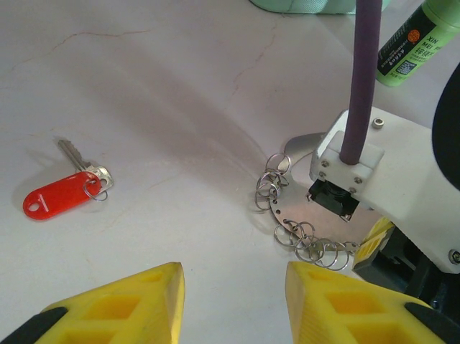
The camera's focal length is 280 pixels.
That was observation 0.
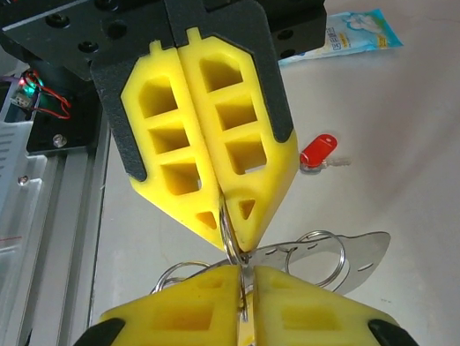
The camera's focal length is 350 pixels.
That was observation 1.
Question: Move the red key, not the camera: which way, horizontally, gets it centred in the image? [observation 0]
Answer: right

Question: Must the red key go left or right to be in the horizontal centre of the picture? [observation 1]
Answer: left

